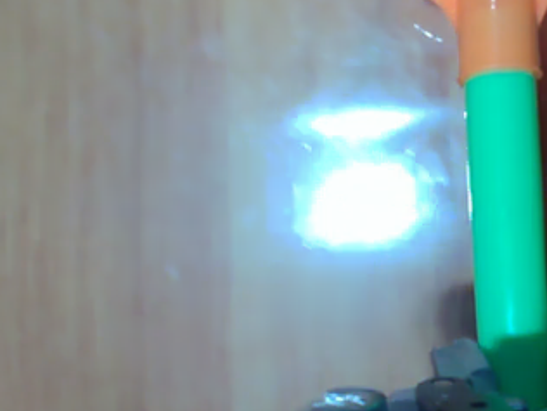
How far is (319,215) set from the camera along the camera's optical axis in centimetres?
29.3

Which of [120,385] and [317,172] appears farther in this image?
[120,385]

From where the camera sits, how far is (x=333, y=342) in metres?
0.295

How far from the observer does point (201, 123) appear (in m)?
0.303

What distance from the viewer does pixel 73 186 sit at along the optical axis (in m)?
0.319

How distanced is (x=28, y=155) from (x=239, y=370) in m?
0.118

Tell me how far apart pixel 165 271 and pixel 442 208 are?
11.0cm

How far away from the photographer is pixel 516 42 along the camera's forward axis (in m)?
0.181

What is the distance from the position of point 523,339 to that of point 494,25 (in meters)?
0.074

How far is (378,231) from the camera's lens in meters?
0.288

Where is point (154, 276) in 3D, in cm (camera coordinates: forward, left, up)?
(31.3, 4.5, -2.7)

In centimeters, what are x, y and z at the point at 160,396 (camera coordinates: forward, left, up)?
(31.6, 4.3, -7.4)

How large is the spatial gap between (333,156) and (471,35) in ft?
0.363

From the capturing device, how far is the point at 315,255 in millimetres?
295

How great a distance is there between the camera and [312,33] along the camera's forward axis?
28.9 centimetres

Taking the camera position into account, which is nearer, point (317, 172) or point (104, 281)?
point (317, 172)

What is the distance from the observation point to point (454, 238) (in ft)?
0.919

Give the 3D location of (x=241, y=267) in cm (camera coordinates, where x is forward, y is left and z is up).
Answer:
(30.3, 1.2, -2.4)

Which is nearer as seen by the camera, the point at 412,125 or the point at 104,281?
the point at 412,125

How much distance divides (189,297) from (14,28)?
12.5 centimetres

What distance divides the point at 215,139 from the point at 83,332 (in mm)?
93
